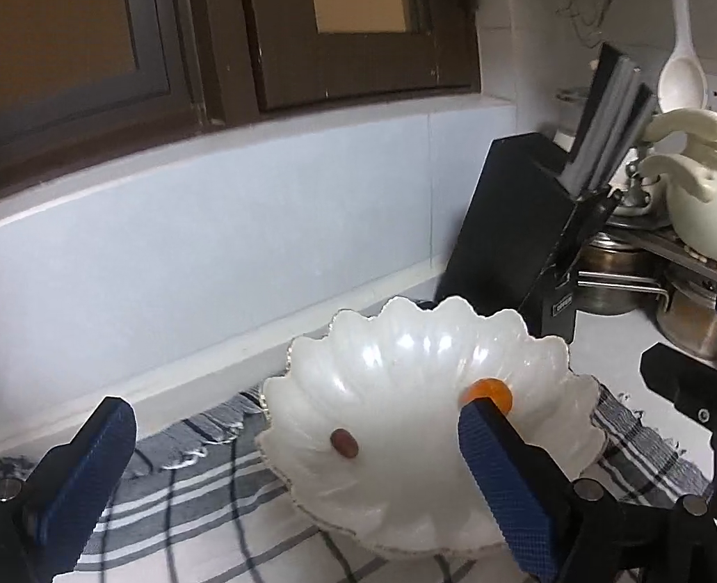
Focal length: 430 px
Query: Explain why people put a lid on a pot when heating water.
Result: A lid traps heat and steam, so the water boils sooner.
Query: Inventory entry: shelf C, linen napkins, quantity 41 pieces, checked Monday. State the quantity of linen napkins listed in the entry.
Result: 41 pieces
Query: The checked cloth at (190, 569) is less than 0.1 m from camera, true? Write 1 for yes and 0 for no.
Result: 0
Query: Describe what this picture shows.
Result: A gripper reaches over a white scalloped bowl holding a small orange item and a small reddish-brown item, on a checked cloth near a black knife block.
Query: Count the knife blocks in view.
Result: There is one knife block.
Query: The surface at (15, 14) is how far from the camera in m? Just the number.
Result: 0.270
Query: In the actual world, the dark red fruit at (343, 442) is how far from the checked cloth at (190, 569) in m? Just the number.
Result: 0.167
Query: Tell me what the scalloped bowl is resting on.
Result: The bowl is resting on a checked cloth.
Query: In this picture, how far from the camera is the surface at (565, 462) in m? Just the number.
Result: 0.291
